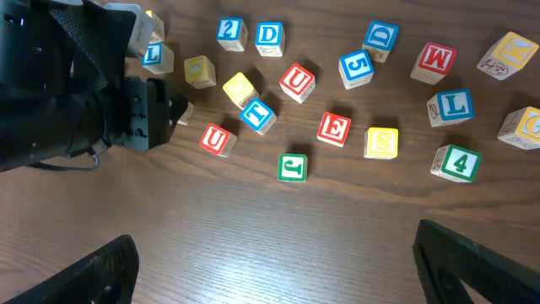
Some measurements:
Prompt: Is the yellow cube located at x=381, y=136's pixel x-coordinate less than half the image width?
a: yes
b: no
Response: b

Prompt: Suppose the picture is spun 180°: on which side of the green-faced cube located at x=456, y=161 does the red-faced cube located at x=297, y=83 land, right or left?
a: right
b: left
Response: a

Prompt: In top-left-origin pixel coordinates, is the y of the red-faced cube located at x=297, y=83 minus the y of the green-faced cube located at x=456, y=161 negative or positive?
a: negative
b: positive
Response: a

Prompt: With x increasing toward the image's left edge, which of the green-faced cube located at x=456, y=161 or the red-faced cube located at x=297, y=83 has the smaller x?
a: the green-faced cube
b: the red-faced cube
Response: a

